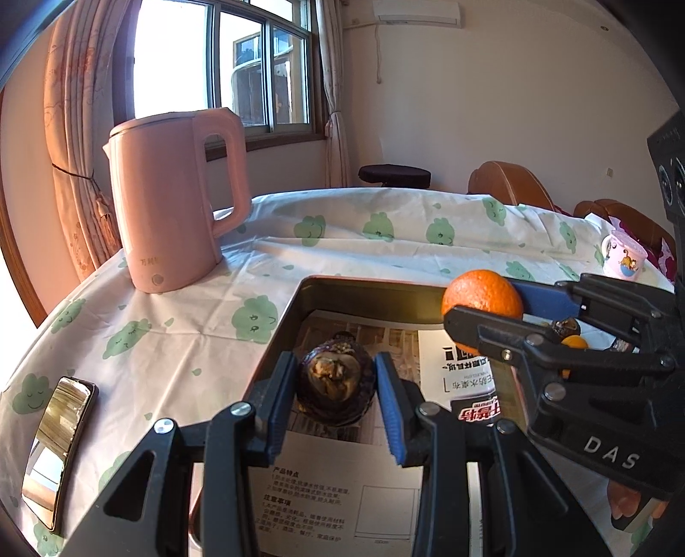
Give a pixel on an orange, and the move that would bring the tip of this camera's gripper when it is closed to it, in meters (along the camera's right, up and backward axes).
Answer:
(482, 300), offset (0.067, 0.032, 0.025)

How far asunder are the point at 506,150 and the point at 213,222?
2519 mm

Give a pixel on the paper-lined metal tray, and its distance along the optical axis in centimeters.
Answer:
(377, 296), 21.1 centimeters

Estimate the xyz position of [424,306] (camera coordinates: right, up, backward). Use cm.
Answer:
(7.4, -1.1, -20.8)

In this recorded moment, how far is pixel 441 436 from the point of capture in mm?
64

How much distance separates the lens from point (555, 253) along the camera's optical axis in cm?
33.5

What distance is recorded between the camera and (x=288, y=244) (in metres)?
0.341

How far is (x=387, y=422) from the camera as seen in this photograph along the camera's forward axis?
84mm

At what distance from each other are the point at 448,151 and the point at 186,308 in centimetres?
246.7

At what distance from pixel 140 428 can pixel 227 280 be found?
0.197 m

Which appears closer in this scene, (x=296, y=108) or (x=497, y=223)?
(x=497, y=223)

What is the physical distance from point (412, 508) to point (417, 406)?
0.267ft

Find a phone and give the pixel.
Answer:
[58, 446]

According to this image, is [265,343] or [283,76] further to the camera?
[283,76]

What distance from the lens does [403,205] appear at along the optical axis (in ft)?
1.206

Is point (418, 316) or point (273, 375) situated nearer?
point (273, 375)

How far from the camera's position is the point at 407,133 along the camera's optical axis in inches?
79.55

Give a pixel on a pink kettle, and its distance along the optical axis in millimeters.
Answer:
(171,202), 243 millimeters

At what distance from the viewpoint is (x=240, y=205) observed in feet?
1.006

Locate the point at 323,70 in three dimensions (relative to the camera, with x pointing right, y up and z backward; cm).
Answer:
(-10.1, 185.5, -160.0)

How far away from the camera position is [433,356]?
0.627 feet

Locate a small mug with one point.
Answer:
(623, 257)
